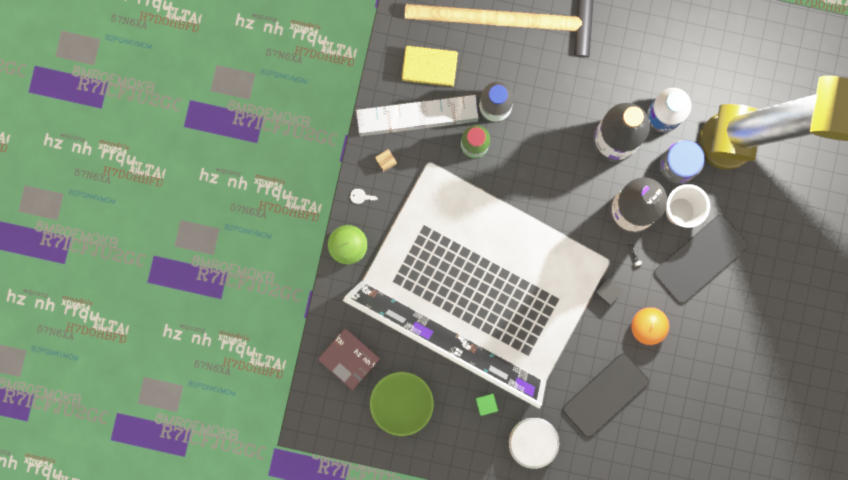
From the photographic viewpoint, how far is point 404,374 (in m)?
3.32

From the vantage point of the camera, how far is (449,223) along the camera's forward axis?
11.023ft

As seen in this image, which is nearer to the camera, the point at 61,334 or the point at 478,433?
the point at 478,433

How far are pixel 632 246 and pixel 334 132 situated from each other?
98.6 centimetres

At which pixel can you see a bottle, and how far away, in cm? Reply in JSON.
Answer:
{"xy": [475, 141], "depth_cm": 326.7}

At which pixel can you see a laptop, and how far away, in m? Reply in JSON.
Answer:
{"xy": [480, 283], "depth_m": 3.352}

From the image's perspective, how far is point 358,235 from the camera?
10.885ft

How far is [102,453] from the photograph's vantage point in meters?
4.10

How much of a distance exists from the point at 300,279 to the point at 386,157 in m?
0.83

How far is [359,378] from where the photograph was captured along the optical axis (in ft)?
10.91

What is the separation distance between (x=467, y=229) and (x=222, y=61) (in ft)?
3.31

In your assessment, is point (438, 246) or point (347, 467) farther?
point (347, 467)

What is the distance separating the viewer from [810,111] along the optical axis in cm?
289.7

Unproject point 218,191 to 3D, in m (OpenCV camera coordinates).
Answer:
(-0.431, -0.102, 4.139)

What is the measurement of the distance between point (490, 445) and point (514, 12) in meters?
0.74

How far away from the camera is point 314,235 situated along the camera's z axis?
4132mm

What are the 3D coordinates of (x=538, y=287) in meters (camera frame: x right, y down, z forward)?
(0.194, 0.081, 3.351)

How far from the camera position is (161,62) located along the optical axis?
13.646 feet
